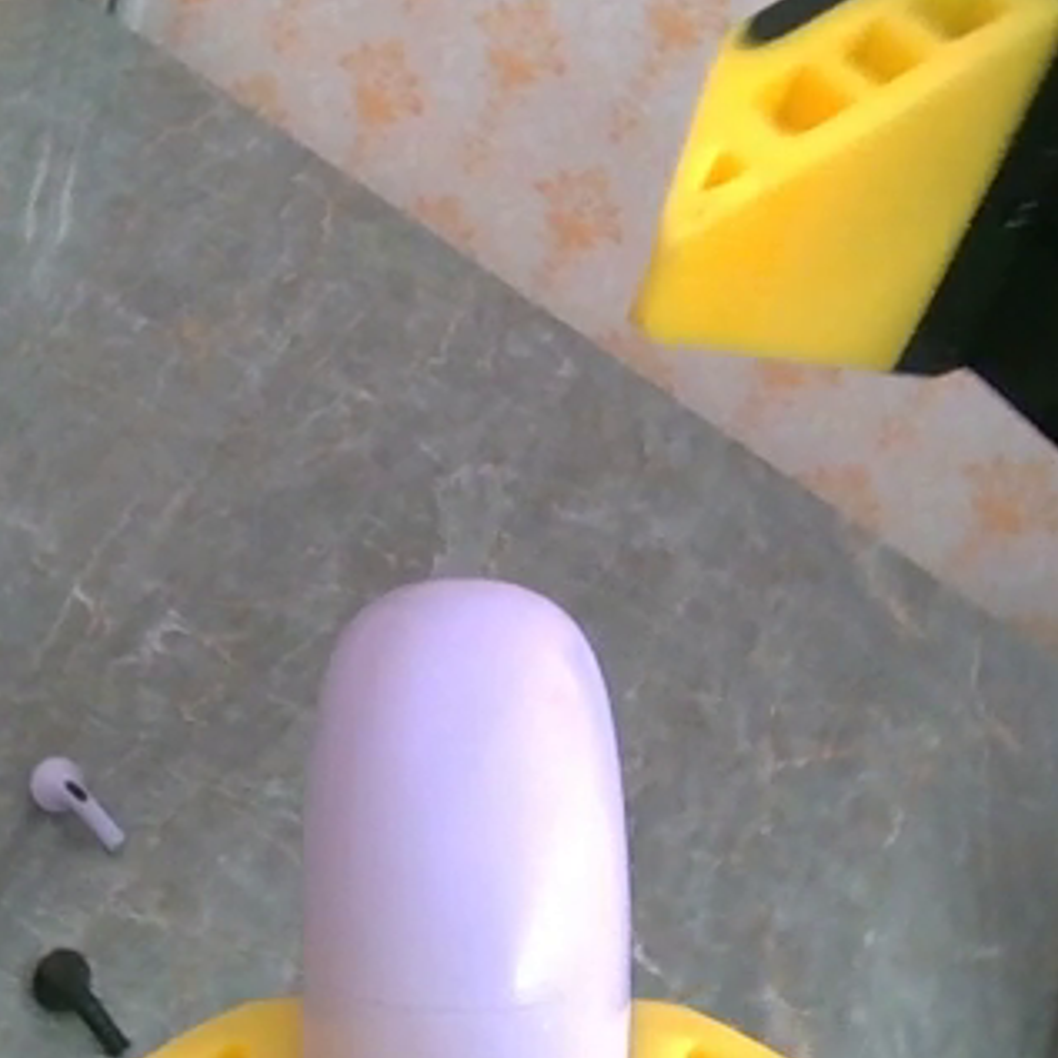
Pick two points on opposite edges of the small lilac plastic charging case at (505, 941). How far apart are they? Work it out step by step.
True size ≈ 1.9 cm
Edges: (305, 941), (629, 941)
Size in the image = 629 − 305 = 324 px
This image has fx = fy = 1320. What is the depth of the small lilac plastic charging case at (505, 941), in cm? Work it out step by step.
Depth = focal length × true size ÷ size in the image = 1320 × 1.9 ÷ 324 = 7.7 cm
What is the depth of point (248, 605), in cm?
47.1
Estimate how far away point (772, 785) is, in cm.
51.2
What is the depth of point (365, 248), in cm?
68.5
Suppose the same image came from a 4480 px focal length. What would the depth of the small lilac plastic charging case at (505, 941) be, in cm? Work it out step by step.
Depth = focal length × true size ÷ size in the image = 4480 × 1.9 ÷ 324 = 26.3 cm
